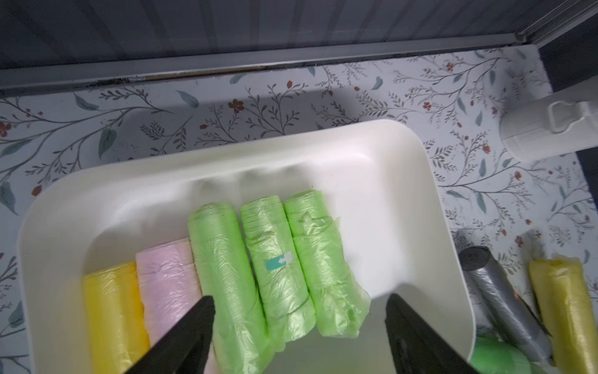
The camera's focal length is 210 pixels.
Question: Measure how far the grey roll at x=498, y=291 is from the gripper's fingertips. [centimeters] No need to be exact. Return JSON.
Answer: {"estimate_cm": 33}

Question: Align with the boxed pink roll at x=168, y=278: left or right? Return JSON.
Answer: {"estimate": "left"}

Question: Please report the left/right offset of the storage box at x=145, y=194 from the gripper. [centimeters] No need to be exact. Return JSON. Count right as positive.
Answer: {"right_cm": -16}

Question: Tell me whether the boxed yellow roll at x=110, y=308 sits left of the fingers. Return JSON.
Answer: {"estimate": true}

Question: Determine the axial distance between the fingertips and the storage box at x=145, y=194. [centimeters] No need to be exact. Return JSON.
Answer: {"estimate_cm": 14}

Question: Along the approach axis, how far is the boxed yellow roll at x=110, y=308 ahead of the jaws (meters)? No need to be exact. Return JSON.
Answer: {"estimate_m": 0.05}

